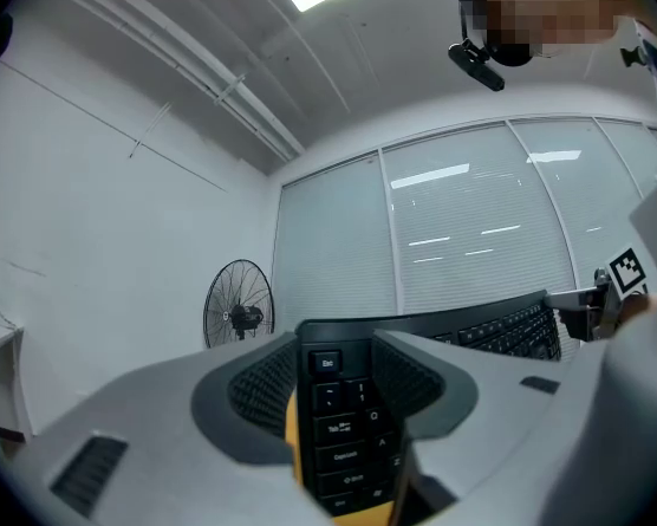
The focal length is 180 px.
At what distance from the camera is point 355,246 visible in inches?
38.99

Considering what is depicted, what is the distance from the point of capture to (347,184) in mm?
1043

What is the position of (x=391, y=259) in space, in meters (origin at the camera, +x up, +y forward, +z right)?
(0.016, 0.879, 0.323)

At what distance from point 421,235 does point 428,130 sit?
0.64 meters

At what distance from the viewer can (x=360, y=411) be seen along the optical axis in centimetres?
8.4

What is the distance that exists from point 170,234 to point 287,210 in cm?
78.9

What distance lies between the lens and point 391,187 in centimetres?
89.8

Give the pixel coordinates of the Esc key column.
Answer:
(340, 430)

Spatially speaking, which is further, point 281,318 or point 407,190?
point 281,318

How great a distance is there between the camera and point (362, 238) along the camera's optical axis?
3.193 feet

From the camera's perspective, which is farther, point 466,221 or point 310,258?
point 310,258

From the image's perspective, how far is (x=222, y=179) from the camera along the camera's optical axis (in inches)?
41.47

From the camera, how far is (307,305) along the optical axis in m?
1.12

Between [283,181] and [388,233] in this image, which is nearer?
[388,233]

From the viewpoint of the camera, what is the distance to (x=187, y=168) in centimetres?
84.8

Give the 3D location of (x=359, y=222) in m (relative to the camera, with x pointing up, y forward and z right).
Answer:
(0.229, 0.987, 0.178)

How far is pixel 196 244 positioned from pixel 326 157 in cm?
102.7

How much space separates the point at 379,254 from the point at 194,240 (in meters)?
1.06
